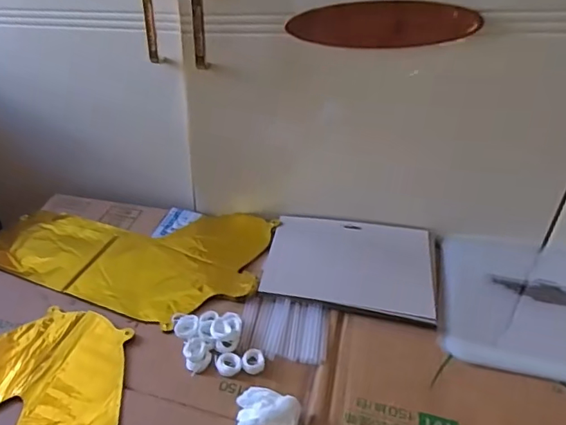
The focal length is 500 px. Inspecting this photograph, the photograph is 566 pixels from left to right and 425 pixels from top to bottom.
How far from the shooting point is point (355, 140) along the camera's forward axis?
74.1 cm

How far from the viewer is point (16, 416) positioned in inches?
17.91

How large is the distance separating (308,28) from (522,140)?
30.5 centimetres

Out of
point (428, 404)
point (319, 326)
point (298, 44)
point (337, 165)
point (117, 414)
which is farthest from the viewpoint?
point (337, 165)

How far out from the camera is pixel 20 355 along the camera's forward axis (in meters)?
0.51

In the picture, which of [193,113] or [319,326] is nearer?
[319,326]

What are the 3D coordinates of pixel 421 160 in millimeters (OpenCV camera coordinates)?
(177, -68, 739)

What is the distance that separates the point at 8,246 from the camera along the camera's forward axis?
0.70 meters

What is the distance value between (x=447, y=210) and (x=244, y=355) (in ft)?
1.20

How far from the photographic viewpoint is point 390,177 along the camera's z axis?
2.468 feet

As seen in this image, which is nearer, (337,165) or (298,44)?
(298,44)

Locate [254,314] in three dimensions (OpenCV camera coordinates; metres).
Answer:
(-0.037, 0.120, 0.593)

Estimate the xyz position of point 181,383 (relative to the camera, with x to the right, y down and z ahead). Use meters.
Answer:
(-0.106, 0.178, 0.506)

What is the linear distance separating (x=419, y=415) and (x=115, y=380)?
0.978 ft

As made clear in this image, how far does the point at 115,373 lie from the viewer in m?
0.50

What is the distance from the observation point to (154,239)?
70.0cm

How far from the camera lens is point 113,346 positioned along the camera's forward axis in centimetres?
52.7

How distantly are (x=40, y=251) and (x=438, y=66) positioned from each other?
58.3 centimetres

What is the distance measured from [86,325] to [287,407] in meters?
0.25

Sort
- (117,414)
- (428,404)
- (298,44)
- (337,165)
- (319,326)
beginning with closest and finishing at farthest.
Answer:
1. (117,414)
2. (428,404)
3. (319,326)
4. (298,44)
5. (337,165)

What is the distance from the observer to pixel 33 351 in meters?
0.51

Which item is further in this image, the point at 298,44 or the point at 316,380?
the point at 298,44

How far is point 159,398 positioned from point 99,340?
10.2 cm
